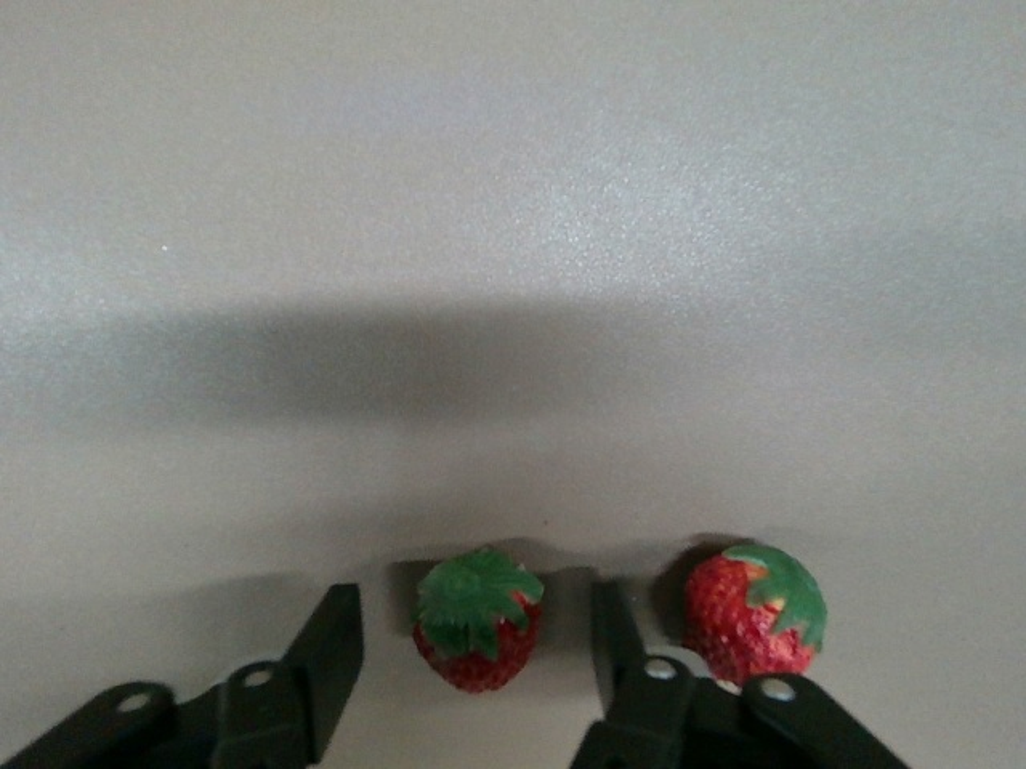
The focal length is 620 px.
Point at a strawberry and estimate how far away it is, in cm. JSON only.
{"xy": [478, 601], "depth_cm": 14.0}
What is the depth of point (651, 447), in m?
0.15
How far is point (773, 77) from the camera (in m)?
0.14
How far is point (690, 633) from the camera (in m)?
0.15
